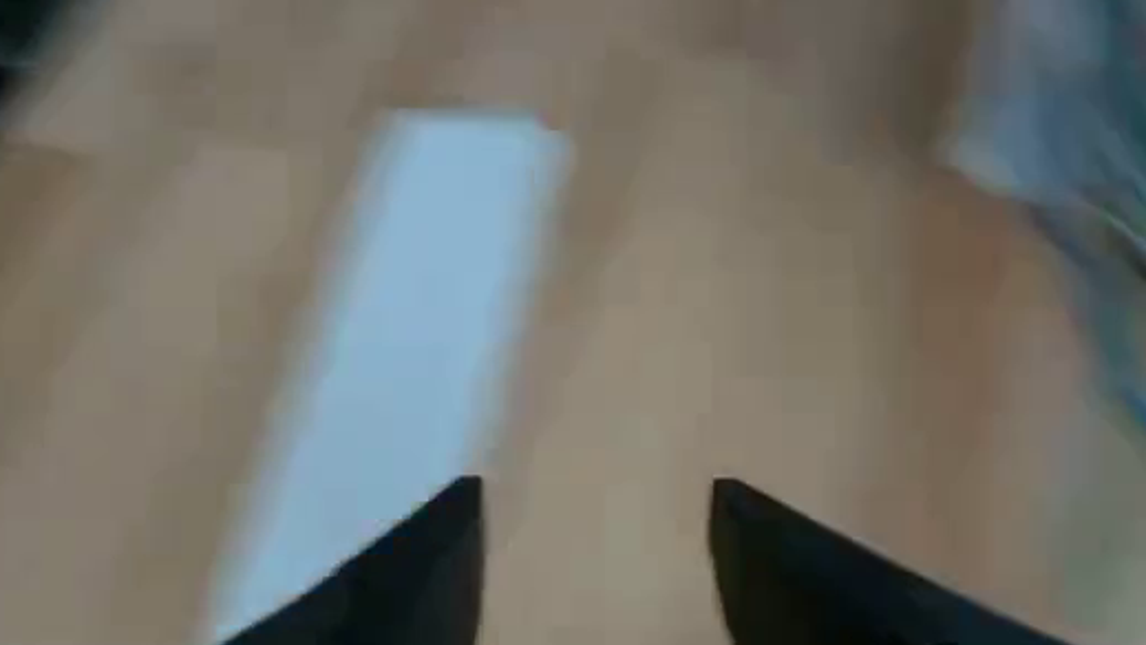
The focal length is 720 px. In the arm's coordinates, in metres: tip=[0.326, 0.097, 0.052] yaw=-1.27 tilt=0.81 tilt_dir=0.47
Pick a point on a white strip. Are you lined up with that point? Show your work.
White strip: pixel (385, 407)
Going straight down, the gripper lands at: (630, 585)
Offset right in the picture ~ -0.064 m
Offset up in the picture ~ 0.049 m
Picture right, in the arm's axes = (cos(yaw), sin(yaw)) = (cos(-1.27), sin(-1.27)) = (0.296, -0.955)
Picture up, in the arm's axes = (-sin(yaw), cos(yaw)) = (0.955, 0.296)
Move = offset right * picture right + offset up * picture up = -0.064 * (0.296, -0.955) + 0.049 * (0.955, 0.296) = (0.028, 0.076) m
Target = tip + move = (0.326, 0.097) + (0.028, 0.076) = (0.354, 0.173) m
Distance to move = sqrt(0.028**2 + 0.076**2) = 0.081 m
Lined up (within 0.02 m)? 0.081 >= 0.02, so no
